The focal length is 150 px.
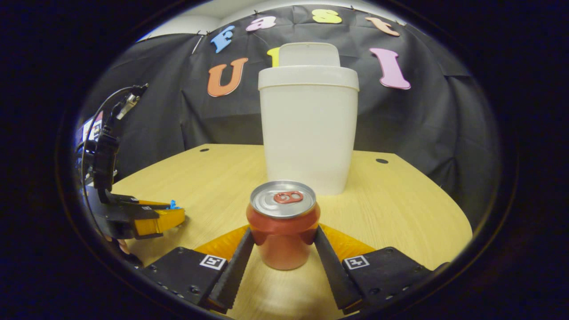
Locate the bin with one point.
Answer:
(308, 129)

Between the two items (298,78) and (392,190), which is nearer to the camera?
(298,78)

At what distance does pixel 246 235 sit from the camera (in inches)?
4.20

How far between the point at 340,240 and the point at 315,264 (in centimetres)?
7.9

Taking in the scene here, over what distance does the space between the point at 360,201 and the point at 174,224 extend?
0.351m

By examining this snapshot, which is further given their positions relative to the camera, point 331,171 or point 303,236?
point 331,171

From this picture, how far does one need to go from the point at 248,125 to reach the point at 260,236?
0.740 m

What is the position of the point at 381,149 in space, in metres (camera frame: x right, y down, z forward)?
(0.474, -0.085, 0.594)

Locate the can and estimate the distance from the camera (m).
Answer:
[283,224], 0.087 m

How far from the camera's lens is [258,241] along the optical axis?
100mm

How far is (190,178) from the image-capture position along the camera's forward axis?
1.229 feet

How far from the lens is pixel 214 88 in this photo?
0.707 m

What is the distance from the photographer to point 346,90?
0.686 feet

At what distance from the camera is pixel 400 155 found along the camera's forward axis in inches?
22.21

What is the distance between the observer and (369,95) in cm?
49.2

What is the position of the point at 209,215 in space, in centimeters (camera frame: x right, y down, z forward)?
(-14.6, 10.8, 22.3)

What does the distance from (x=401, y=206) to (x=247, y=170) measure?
0.436 metres

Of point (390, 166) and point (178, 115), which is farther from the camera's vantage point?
point (178, 115)

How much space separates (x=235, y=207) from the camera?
254mm

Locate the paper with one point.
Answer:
[174,206]
